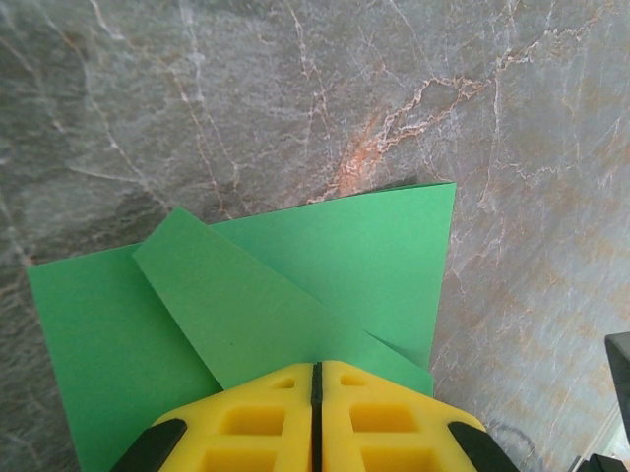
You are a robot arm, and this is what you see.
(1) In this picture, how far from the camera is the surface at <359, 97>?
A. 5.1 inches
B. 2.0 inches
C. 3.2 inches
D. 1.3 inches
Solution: C.
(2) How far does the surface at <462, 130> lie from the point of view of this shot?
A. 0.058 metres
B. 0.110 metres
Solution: B.
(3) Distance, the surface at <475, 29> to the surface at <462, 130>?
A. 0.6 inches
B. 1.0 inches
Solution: B.
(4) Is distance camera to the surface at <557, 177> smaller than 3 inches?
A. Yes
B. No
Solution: B.
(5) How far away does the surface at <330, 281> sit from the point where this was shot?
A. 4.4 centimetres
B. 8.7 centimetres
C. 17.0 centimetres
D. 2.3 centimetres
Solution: B.
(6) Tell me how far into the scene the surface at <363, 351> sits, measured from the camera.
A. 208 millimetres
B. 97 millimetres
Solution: B.
